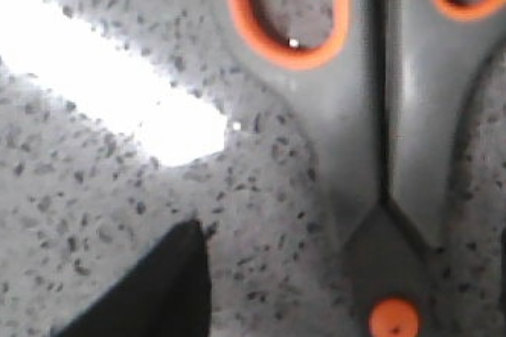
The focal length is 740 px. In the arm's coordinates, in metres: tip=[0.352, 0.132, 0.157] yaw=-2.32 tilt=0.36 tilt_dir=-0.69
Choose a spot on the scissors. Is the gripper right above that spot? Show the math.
Scissors: at (375, 98)
Spot straight below the gripper: (368, 225)
Error right in the picture ~ 0.002 m
Error up in the picture ~ 0.025 m
Picture right, in the arm's axes = (cos(yaw), sin(yaw)) = (cos(-2.32), sin(-2.32)) = (-0.681, -0.732)
Picture up, in the arm's axes = (-sin(yaw), cos(yaw)) = (0.732, -0.681)
Move = error right * picture right + error up * picture up = 0.002 * (-0.681, -0.732) + 0.025 * (0.732, -0.681) = (0.017, -0.018) m
Target = tip + move = (0.352, 0.132) + (0.017, -0.018) = (0.369, 0.114) m
Distance to move = sqrt(0.017**2 + (-0.018)**2) = 0.025 m
Lined up (within 0.02 m)? 0.025 >= 0.02, so no
